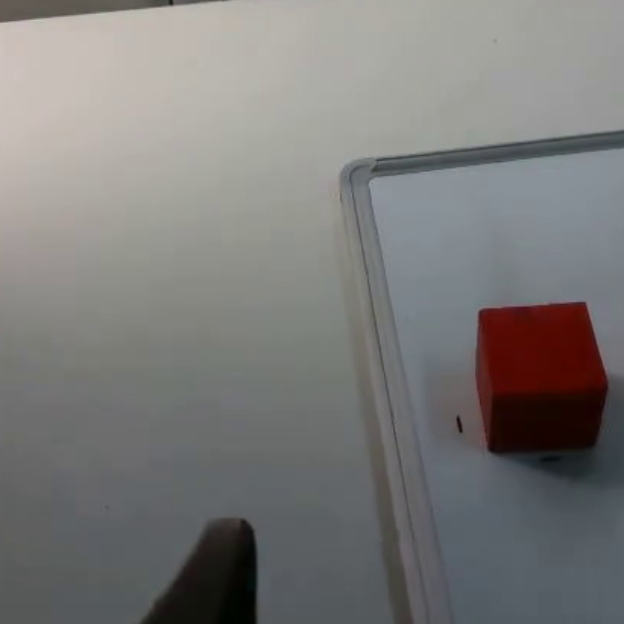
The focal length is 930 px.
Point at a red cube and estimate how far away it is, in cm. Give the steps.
Position in the image: (542, 383)
Edges: (537, 305), (546, 449)
Span in the image = sqrt((546 - 537)^2 + (449 - 305)^2) = 144 px
Real span: about 6.8 cm
Depth = focal length * real span / span in the image = 930 * 6.8 / 144 = 43.9 cm
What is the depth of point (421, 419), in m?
0.466
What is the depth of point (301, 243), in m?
0.561
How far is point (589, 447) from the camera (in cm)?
44.6
